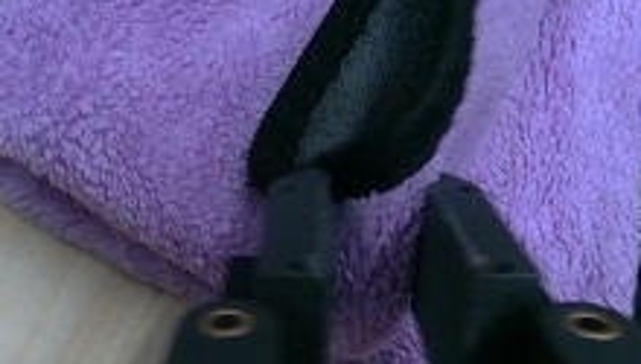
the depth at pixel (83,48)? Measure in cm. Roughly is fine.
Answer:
about 13 centimetres
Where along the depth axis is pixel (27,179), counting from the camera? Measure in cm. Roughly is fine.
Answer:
about 13 centimetres
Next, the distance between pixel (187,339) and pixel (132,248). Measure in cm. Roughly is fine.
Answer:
about 6 centimetres
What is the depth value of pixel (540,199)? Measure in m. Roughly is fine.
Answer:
about 0.14 metres
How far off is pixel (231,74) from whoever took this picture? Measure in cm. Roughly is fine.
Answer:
about 12 centimetres
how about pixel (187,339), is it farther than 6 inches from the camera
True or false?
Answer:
false
